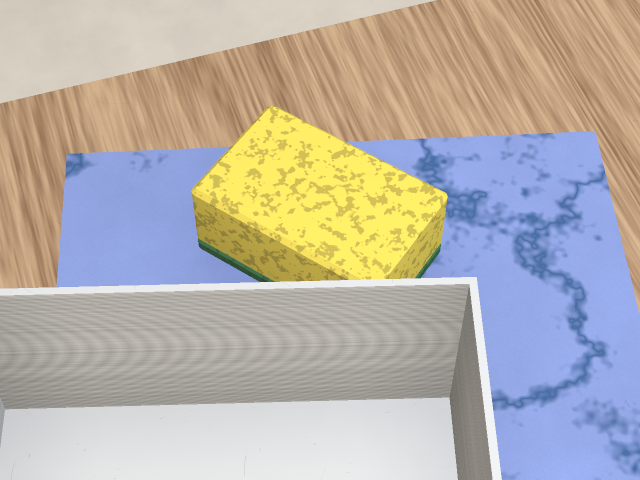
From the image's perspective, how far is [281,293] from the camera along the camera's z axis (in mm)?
438

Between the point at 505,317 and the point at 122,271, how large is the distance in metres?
0.164

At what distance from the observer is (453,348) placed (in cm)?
47.2

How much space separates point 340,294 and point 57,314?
10.0 cm

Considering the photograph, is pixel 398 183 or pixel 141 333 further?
pixel 398 183

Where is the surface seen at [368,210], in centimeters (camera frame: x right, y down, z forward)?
(2.0, -1.2, 51.0)

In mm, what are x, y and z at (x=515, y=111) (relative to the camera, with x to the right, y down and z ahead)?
(92, -61, 598)

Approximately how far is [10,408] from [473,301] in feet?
0.632

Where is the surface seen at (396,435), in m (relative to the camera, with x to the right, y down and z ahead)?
(0.030, 0.076, 0.493)

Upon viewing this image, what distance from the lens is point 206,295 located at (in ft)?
1.436

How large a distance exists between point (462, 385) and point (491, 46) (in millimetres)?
221

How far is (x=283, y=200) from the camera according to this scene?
0.513m

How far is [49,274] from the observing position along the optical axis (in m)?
0.543

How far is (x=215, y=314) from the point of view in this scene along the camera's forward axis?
1.469ft

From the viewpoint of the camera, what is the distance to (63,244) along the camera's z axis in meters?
0.550

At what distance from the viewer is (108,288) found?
43.5cm

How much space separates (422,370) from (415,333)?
0.028m

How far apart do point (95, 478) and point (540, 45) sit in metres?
0.304

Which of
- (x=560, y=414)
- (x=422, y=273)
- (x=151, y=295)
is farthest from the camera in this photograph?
(x=422, y=273)

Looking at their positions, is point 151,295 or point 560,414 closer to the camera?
point 151,295

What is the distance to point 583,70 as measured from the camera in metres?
0.613

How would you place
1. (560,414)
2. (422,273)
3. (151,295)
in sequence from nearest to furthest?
(151,295) → (560,414) → (422,273)

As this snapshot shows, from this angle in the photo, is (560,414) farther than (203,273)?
No
